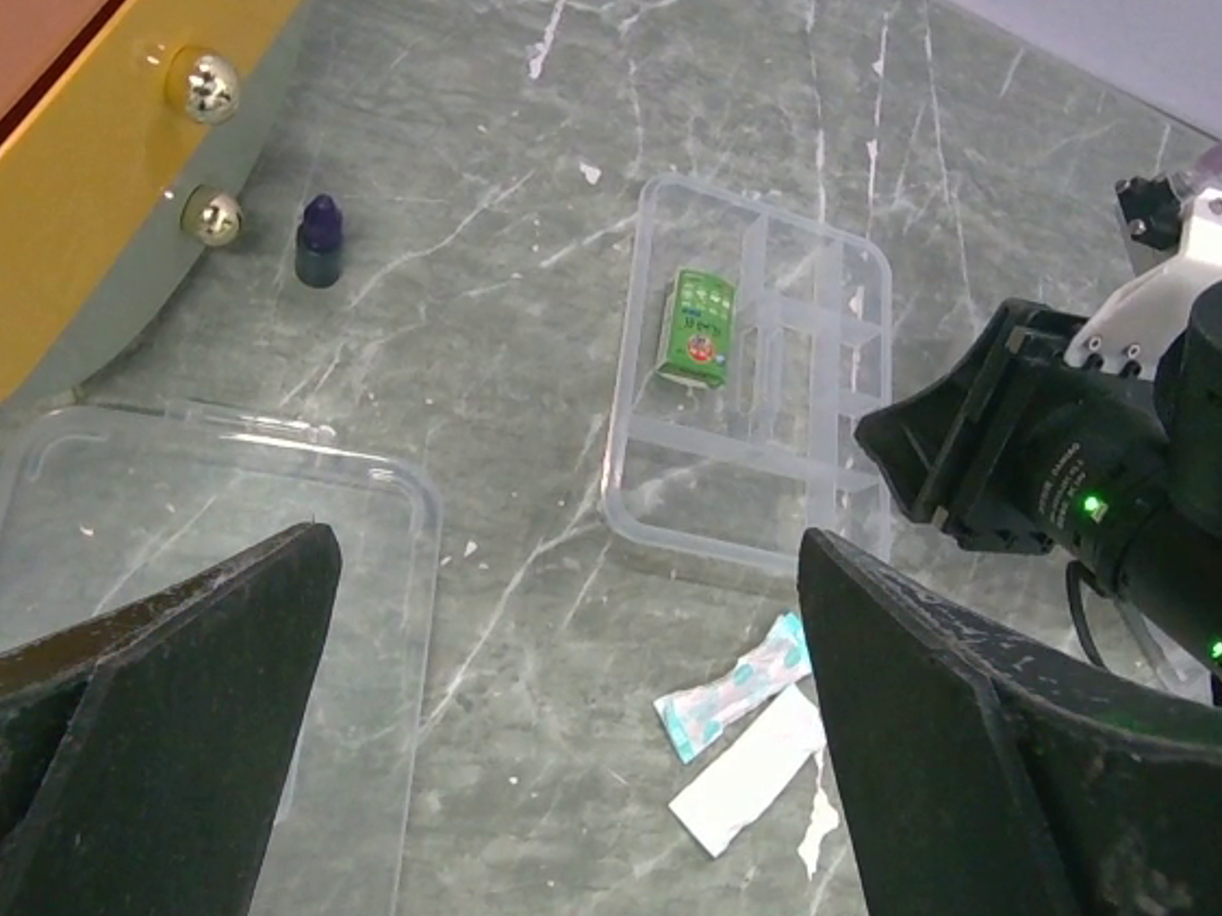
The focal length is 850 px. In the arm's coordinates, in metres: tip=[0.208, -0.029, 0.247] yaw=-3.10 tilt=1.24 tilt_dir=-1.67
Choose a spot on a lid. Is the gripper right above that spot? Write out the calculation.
Lid: pixel (363, 634)
Where the gripper would land: (405, 664)
Gap right in the image ≈ -0.019 m
Gap up in the image ≈ 0.012 m
Image right, in the arm's axes = (cos(yaw), sin(yaw)) = (cos(-3.10), sin(-3.10)) = (-0.999, -0.042)
Image up, in the arm's axes = (-sin(yaw), cos(yaw)) = (0.042, -0.999)
Move = gap right * image right + gap up * image up = -0.019 * (-0.999, -0.042) + 0.012 * (0.042, -0.999) = (0.019, -0.011) m
Goal = tip + move = (0.208, -0.029) + (0.019, -0.011) = (0.227, -0.040) m
Distance to move = sqrt(0.019^2 + (-0.011)^2) = 0.022 m
Lined up (within 0.02 m)? 0.022 >= 0.02, so no
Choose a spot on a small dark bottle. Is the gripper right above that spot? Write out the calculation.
Small dark bottle: pixel (317, 244)
Where the gripper would land: (405, 664)
Gap right in the image ≈ -0.057 m
Gap up in the image ≈ 0.171 m
Image right, in the arm's axes = (cos(yaw), sin(yaw)) = (cos(-3.10), sin(-3.10)) = (-0.999, -0.042)
Image up, in the arm's axes = (-sin(yaw), cos(yaw)) = (0.042, -0.999)
Move = gap right * image right + gap up * image up = -0.057 * (-0.999, -0.042) + 0.171 * (0.042, -0.999) = (0.064, -0.168) m
Goal = tip + move = (0.208, -0.029) + (0.064, -0.168) = (0.272, -0.197) m
Distance to move = sqrt(0.064^2 + (-0.168)^2) = 0.180 m
Lined up (within 0.02 m)? 0.180 >= 0.02, so no
